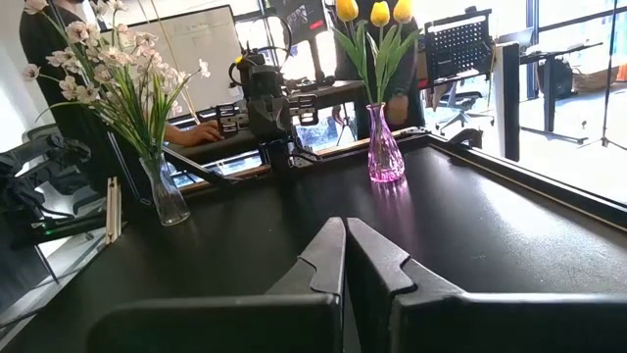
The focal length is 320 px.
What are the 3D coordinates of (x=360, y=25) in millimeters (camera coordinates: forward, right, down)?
(536, 69, -254)

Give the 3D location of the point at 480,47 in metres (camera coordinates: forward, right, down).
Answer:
(2.301, 1.176, -0.940)

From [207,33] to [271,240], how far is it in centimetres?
309.3

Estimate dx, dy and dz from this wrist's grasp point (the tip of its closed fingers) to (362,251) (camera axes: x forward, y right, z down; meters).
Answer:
(-0.029, 0.000, 0.000)

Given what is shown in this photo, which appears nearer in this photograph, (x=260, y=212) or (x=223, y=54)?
(x=260, y=212)

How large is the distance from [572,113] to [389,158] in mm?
3735

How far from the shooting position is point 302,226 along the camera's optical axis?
523 millimetres

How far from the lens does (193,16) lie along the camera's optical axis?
117.17 inches

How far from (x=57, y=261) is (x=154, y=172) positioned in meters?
2.980

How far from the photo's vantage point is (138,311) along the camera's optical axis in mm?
35

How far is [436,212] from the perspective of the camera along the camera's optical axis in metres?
0.469

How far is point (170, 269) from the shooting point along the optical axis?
482mm

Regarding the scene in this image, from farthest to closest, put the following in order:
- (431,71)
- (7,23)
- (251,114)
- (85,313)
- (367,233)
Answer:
(7,23)
(431,71)
(251,114)
(85,313)
(367,233)

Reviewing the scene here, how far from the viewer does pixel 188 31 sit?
297.5cm

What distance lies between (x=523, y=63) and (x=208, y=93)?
285.3 cm

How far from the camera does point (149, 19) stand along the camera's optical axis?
291.2 cm

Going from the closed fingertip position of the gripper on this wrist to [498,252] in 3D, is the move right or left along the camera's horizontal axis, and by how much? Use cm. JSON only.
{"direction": "right", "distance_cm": 19.1}

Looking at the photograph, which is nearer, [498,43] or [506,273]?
[506,273]

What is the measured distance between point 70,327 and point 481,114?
12.930ft

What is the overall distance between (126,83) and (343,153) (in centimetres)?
49.1

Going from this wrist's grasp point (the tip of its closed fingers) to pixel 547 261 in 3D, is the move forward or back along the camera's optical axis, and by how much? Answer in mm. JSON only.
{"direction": "forward", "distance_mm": 217}

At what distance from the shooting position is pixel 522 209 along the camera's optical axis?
42.5 cm

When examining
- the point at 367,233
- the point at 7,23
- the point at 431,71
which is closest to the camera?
the point at 367,233

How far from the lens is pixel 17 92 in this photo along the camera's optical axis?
2899 mm

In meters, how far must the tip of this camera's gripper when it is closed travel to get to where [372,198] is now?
0.460

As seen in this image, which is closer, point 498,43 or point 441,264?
point 441,264

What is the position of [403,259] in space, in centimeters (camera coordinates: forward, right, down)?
(7.4, 1.9, 1.9)
